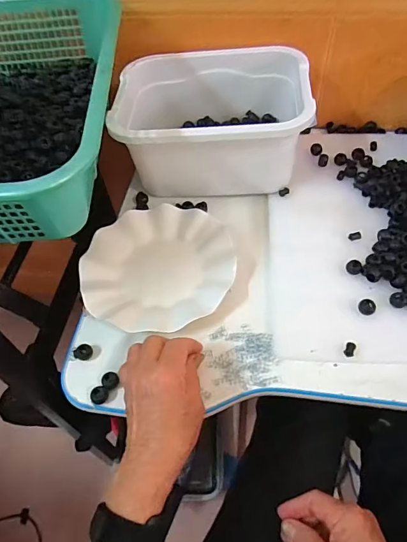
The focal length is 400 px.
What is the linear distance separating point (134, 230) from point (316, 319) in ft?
0.838

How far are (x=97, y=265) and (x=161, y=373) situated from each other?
0.195 m

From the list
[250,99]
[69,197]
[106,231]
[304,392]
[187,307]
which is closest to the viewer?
[69,197]

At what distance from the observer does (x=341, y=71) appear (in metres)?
0.590

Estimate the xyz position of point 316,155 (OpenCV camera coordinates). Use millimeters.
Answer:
(166, -170, 591)

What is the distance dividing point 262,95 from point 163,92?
14.8cm

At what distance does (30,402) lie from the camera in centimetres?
61.8

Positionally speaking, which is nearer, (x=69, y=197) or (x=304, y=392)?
(x=69, y=197)

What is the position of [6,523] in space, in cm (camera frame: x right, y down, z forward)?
(-46.8, 59.9, 95.5)

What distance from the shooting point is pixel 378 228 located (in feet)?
1.666

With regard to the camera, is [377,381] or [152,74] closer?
[377,381]

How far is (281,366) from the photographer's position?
0.422 meters

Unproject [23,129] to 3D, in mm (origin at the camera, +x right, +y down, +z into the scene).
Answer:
(-200, -157, 448)

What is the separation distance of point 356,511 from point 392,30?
580 mm

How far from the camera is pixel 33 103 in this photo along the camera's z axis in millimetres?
471

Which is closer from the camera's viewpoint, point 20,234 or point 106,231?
point 20,234

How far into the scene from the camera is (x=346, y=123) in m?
0.645

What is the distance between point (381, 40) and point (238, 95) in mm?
206

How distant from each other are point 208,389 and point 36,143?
1.054ft

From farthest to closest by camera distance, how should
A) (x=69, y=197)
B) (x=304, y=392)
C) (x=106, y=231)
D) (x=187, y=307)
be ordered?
(x=106, y=231), (x=187, y=307), (x=304, y=392), (x=69, y=197)

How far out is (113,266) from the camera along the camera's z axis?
50.2cm

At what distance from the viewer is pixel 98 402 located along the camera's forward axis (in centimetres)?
40.8

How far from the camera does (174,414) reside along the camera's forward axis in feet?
1.107
